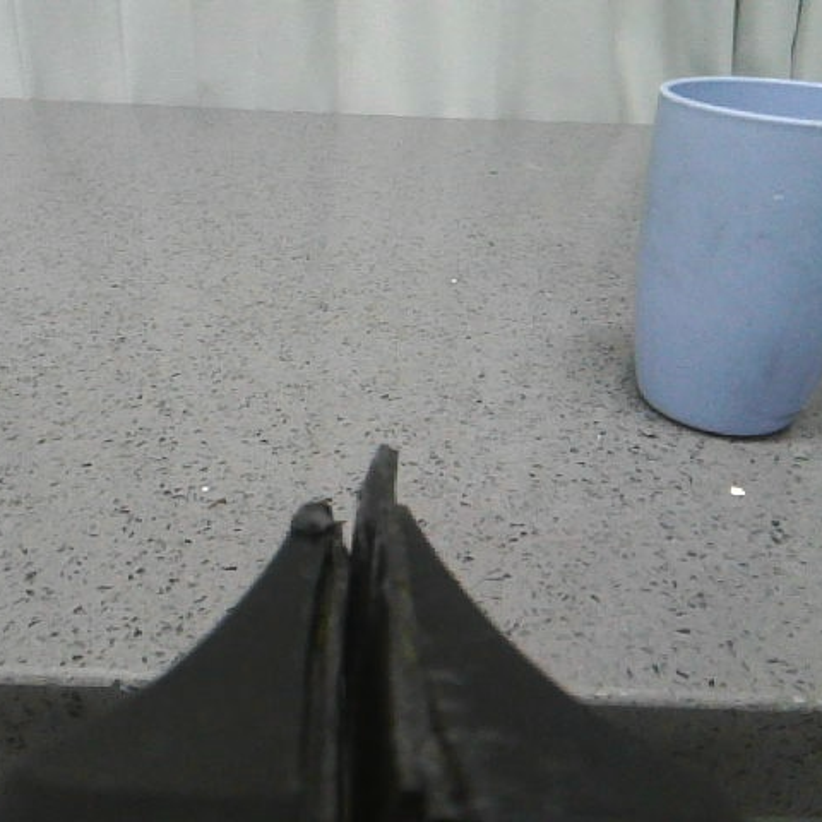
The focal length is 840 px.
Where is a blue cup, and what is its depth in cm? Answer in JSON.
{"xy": [778, 180], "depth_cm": 23.1}
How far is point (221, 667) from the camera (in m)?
0.074
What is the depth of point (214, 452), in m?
0.264
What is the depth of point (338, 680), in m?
0.093
